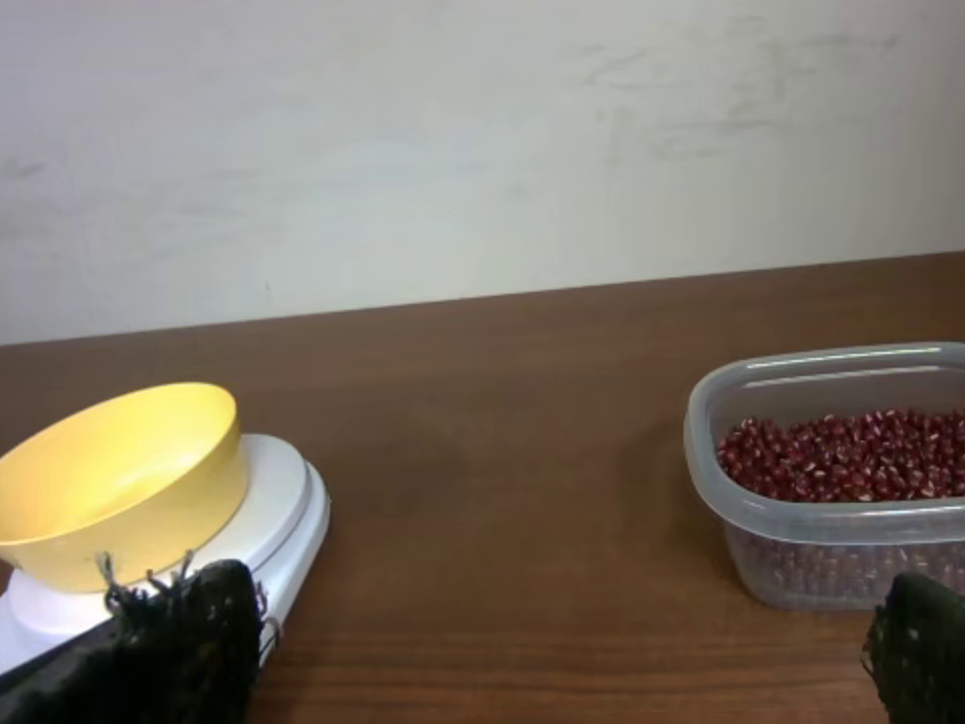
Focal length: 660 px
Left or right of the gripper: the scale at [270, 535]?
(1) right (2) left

2

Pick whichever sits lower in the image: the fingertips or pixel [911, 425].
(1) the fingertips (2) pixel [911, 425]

1

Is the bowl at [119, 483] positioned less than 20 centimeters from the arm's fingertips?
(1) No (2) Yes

1

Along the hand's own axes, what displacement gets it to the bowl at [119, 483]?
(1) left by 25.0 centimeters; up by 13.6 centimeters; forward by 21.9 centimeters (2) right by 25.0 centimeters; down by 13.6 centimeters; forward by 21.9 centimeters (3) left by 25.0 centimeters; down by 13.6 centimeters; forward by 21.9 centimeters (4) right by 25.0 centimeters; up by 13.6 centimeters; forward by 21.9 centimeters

3

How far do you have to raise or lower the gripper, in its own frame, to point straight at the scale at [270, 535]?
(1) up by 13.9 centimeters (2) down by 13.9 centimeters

2

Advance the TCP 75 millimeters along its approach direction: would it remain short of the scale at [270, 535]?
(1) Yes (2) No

1

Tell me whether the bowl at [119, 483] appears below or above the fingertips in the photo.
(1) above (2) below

1

